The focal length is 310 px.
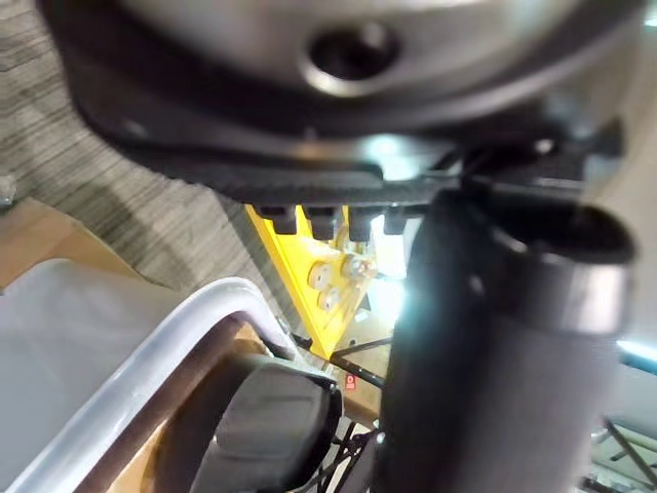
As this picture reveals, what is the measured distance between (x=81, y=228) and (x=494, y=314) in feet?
1.973

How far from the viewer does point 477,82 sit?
0.128 ft

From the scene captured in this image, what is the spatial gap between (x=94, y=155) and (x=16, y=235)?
0.706 ft

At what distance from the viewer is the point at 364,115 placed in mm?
43

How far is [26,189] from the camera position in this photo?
0.524 meters

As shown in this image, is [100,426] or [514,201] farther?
[100,426]

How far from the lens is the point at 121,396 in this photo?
0.226 m

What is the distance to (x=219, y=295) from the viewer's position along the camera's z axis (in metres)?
0.285

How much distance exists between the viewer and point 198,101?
1.67 inches

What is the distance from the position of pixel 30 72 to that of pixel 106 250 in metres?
0.323

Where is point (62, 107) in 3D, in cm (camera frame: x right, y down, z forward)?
(-49.5, -27.9, 53.3)

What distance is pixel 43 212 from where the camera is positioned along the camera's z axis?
48.8 cm

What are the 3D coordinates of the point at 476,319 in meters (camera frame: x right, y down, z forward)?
(0.020, 0.008, 0.047)

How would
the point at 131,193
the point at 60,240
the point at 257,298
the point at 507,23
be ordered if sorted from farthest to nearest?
1. the point at 131,193
2. the point at 60,240
3. the point at 257,298
4. the point at 507,23

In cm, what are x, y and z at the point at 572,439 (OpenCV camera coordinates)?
(3.3, 2.5, 4.5)

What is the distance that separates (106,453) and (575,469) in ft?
0.985

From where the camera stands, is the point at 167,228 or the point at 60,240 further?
the point at 167,228

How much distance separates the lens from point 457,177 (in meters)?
0.053

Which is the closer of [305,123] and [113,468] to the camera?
[305,123]

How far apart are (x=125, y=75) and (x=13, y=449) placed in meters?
0.325

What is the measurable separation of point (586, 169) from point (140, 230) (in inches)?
33.12

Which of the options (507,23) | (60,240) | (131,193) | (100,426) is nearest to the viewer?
(507,23)

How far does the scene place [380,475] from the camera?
6.8cm
